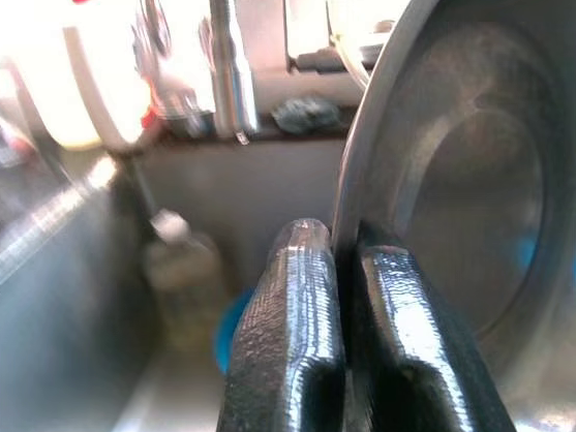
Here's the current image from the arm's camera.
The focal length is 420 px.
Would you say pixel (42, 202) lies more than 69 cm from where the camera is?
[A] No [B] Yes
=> A
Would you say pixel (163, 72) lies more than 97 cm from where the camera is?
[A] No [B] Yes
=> A
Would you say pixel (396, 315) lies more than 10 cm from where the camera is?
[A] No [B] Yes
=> A
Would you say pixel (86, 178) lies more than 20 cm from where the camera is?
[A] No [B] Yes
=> B
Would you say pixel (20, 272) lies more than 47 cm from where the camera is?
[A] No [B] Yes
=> A
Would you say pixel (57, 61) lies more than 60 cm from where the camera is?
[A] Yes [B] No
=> B
